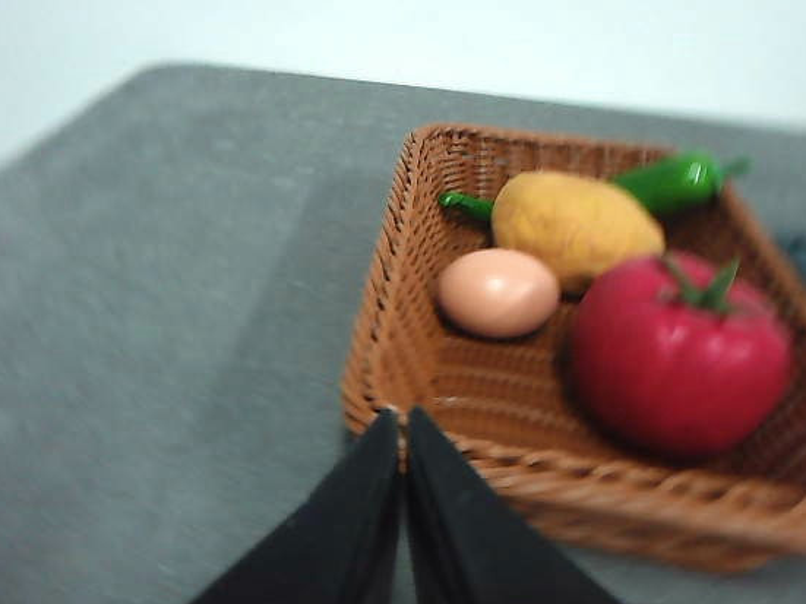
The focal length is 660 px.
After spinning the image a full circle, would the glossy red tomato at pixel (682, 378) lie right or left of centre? right
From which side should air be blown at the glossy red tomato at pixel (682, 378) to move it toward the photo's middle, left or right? right
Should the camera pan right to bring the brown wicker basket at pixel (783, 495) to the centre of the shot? yes
